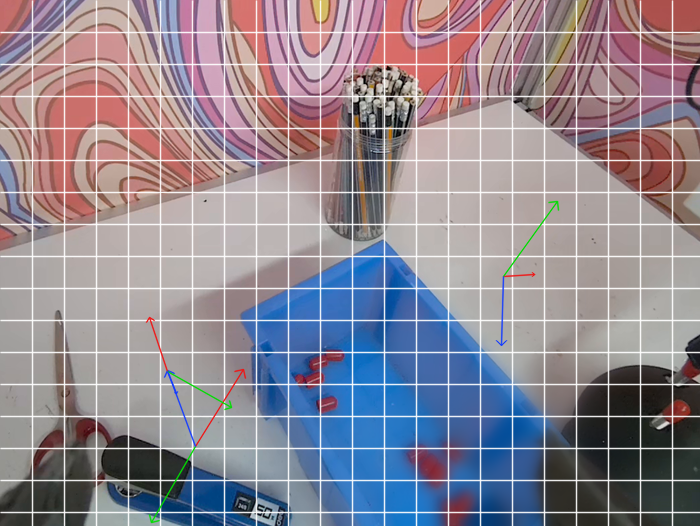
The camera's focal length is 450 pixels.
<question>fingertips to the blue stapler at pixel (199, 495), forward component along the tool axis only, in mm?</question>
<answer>146 millimetres</answer>
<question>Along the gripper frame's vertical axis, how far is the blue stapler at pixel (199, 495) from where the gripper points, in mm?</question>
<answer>down: 237 millimetres</answer>
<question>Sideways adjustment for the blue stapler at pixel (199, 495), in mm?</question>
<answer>left: 81 millimetres</answer>
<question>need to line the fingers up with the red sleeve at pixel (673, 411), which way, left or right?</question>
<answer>right</answer>
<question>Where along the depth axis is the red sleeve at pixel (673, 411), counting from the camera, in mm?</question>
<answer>319 millimetres</answer>
